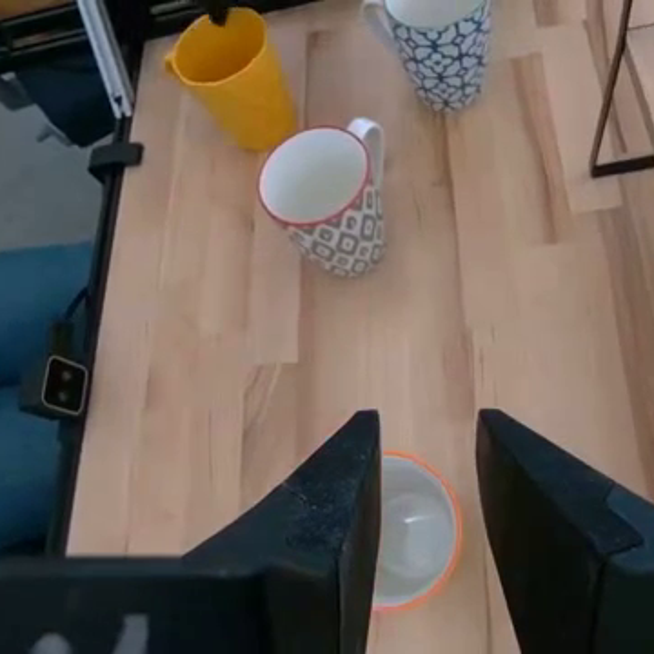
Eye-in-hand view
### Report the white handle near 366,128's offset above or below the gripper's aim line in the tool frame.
up: 0.043 m

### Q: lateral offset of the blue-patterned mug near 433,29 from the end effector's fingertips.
right: 0.032 m

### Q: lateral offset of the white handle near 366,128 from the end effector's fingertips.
left: 0.019 m

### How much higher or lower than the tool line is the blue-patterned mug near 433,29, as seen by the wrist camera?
up: 0.113 m

